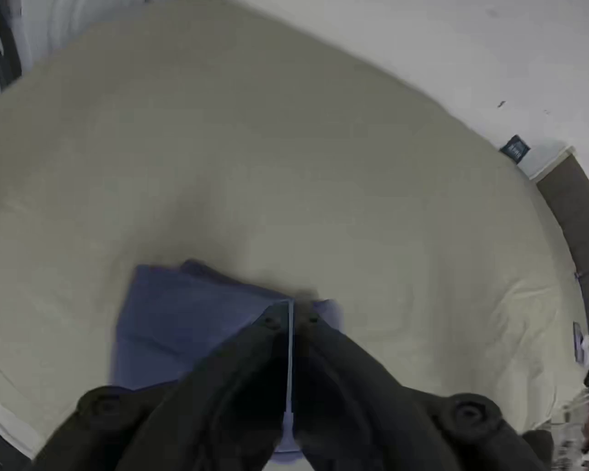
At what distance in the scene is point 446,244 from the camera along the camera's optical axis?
475 millimetres

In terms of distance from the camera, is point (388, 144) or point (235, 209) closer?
point (235, 209)

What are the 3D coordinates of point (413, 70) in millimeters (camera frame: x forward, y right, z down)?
(809, 478, -637)

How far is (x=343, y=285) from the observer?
13.49 inches

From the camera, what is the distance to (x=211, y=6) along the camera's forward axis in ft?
1.877

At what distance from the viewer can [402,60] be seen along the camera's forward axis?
0.789m

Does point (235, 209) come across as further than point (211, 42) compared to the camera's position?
No

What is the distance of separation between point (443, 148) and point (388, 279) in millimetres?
569

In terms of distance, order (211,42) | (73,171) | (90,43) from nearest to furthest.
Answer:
(73,171) → (90,43) → (211,42)

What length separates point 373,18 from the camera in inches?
26.45

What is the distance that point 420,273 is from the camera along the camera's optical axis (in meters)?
0.409

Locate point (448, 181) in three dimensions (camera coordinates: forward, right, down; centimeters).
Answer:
(60.6, 41.3, -13.4)

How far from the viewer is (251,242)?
0.316 m

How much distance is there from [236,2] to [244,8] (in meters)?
0.057

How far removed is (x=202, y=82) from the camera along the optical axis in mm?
397

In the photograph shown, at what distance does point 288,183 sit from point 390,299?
229mm

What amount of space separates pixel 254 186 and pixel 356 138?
11.08 inches

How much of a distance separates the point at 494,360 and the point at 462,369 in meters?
0.124

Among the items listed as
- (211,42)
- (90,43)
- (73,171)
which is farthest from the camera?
(211,42)

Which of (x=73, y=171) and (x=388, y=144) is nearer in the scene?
(x=73, y=171)

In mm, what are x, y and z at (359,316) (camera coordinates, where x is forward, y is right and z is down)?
(331, 85, 109)

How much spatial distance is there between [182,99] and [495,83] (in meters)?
1.193

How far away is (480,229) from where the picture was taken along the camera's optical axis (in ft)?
1.864
